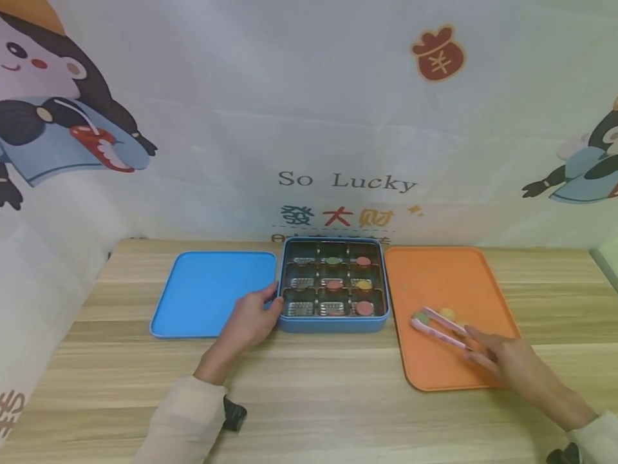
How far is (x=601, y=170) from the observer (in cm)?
47.5

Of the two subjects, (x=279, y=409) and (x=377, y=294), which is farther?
(x=377, y=294)

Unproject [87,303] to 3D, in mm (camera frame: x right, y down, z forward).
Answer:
(-361, 131, 605)

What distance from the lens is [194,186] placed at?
1.824 feet

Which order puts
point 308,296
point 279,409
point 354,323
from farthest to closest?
point 308,296 > point 354,323 > point 279,409

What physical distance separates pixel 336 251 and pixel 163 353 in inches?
13.09

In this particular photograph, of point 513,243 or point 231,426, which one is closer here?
point 231,426

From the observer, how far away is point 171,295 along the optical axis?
0.60 m

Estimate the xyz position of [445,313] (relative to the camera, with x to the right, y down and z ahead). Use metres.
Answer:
(0.244, 0.163, 0.567)

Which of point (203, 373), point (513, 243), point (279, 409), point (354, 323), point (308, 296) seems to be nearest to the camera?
point (203, 373)

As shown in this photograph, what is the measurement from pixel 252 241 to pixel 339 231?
7.10 inches

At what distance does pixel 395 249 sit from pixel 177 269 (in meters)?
0.42

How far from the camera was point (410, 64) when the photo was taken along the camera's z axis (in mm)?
358

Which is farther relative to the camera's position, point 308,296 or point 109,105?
point 308,296

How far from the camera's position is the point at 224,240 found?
0.69 metres

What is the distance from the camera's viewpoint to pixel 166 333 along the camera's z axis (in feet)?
1.83

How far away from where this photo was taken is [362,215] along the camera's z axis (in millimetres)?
596

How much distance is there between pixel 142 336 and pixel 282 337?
0.21m

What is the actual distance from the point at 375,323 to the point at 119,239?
1.690ft

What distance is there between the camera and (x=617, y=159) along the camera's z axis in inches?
17.87

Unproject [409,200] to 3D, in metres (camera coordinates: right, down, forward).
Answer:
(0.171, -0.059, 0.547)

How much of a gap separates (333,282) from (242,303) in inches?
7.16

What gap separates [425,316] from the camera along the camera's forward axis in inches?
22.00
